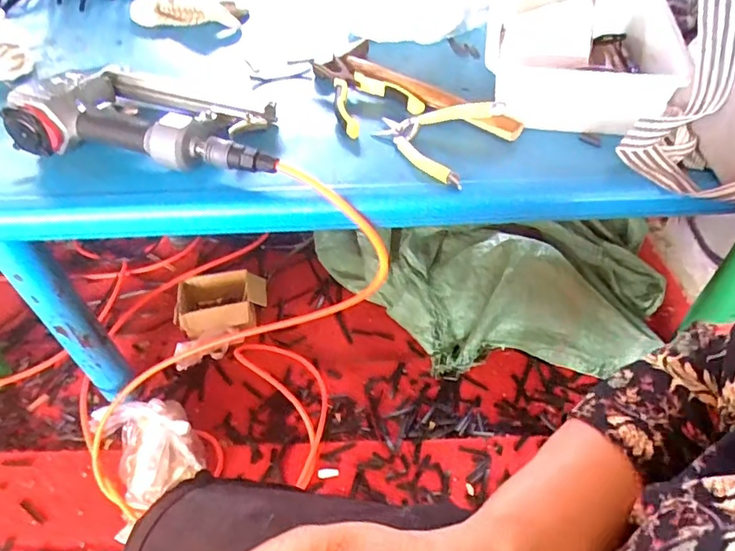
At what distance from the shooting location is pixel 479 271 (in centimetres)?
101.5

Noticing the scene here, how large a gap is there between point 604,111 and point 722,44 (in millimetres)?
117

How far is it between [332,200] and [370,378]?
53.4 cm

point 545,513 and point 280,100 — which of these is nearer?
point 545,513

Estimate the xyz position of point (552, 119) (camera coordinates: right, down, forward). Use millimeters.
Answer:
(206, -173, 599)

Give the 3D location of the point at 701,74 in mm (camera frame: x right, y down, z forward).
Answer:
(305, -184, 494)

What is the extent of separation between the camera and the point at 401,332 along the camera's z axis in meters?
1.051

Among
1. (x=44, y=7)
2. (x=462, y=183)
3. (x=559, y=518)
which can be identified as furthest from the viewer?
(x=44, y=7)

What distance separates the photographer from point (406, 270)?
1.032 meters

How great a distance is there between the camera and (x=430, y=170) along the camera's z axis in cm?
56.3

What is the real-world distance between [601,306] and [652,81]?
461 mm

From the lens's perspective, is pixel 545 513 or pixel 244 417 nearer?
pixel 545 513

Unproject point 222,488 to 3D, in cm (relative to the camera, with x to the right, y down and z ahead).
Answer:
(-11.3, 16.7, 42.2)

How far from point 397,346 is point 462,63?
0.520 meters

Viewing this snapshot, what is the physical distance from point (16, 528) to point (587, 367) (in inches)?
37.91

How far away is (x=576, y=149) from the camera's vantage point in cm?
60.3

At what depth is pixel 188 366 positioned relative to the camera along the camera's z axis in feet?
3.344

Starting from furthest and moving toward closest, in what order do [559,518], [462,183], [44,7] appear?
[44,7], [462,183], [559,518]

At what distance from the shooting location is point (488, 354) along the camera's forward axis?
100.4 cm

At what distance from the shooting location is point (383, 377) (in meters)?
0.990

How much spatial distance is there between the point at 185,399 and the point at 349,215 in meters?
0.598

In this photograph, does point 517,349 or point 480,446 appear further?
point 517,349

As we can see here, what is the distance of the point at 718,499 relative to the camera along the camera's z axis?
0.199 metres
